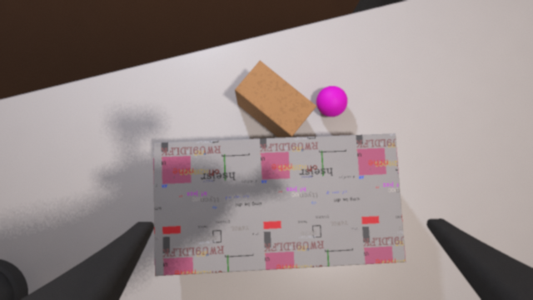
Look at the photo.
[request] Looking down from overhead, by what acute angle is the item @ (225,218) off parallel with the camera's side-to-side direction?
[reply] 3 degrees
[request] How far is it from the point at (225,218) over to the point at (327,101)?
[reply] 19.0 cm
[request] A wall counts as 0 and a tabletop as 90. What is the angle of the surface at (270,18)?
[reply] 0 degrees
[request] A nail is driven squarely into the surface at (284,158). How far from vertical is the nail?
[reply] 0 degrees
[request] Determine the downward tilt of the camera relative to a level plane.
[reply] 84 degrees
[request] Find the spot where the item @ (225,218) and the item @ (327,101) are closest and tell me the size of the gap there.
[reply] 3.5 cm
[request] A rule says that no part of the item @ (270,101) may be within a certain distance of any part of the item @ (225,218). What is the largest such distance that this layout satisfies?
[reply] 0.4 cm
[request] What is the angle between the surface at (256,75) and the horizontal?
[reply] 0 degrees
